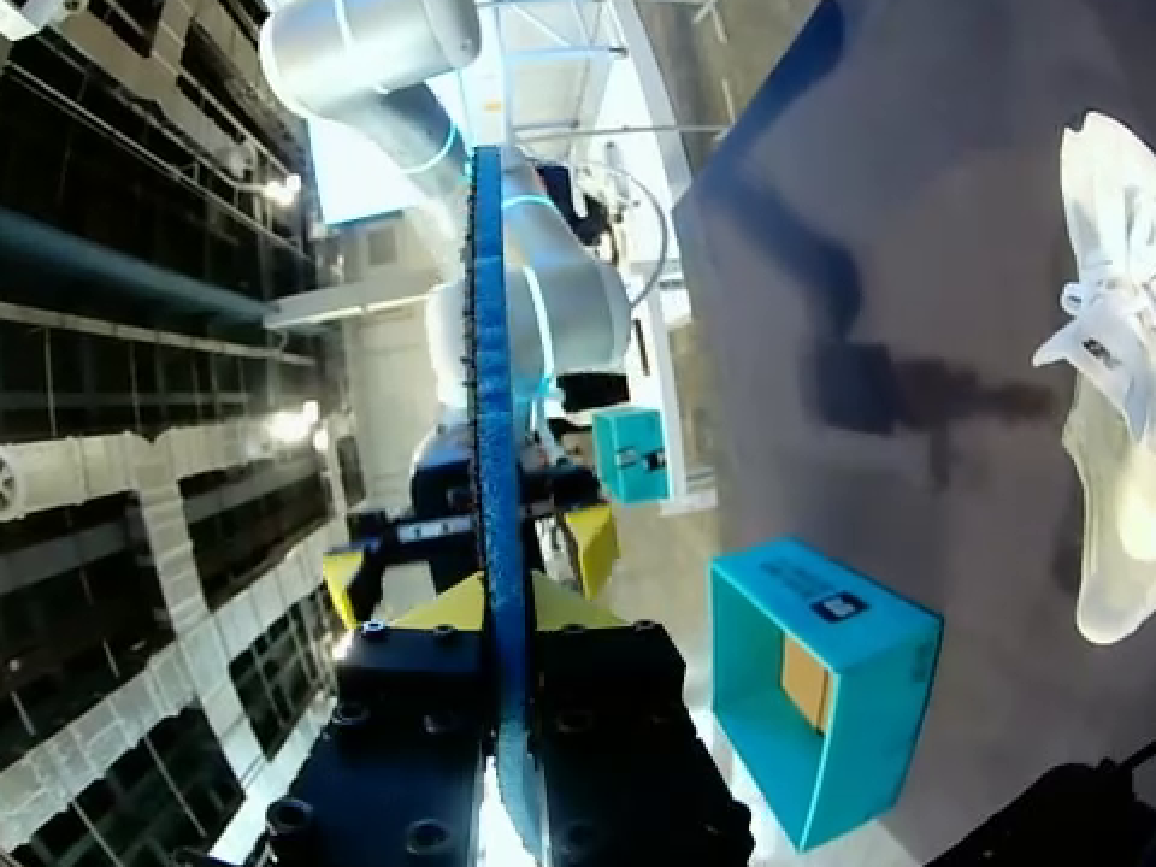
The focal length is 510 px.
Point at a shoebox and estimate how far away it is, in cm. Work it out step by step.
Pixel: (629, 439)
Opposite edges: (624, 409), (636, 502)
Span in pixels = √((636 − 624)² + (502 − 409)²) = 94 px
Physical span ≈ 29.8 cm
Depth = focal length × physical span ÷ span in pixels = 510 × 29.8 ÷ 94 = 161.7 cm
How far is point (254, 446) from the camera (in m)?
7.164
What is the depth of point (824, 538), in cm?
57.2
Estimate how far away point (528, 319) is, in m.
0.406
